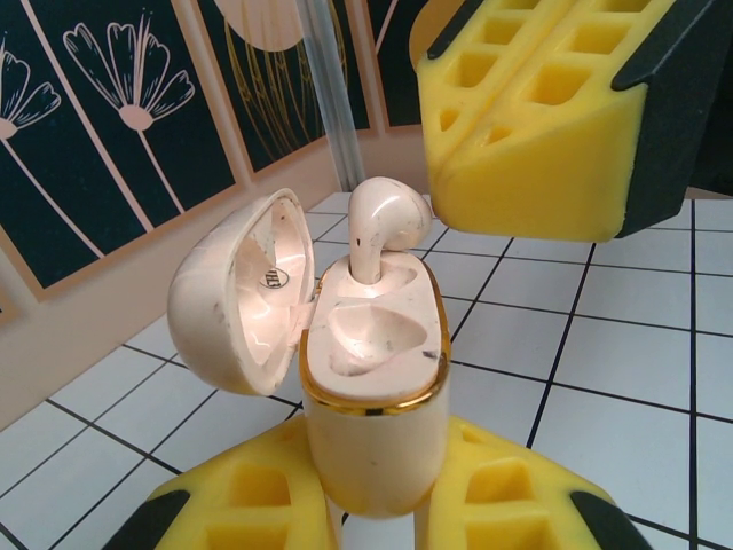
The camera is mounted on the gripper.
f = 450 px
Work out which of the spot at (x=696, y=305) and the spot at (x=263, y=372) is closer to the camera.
The spot at (x=263, y=372).
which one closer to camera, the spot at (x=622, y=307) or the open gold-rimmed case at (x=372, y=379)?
The open gold-rimmed case at (x=372, y=379).
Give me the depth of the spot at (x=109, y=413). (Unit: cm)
About 46.8 cm.
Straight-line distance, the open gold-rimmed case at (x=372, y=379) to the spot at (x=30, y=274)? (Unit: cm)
About 56.0 cm.
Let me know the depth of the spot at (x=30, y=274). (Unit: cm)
About 48.7 cm.
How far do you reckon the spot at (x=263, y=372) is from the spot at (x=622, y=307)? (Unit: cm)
About 46.0 cm.
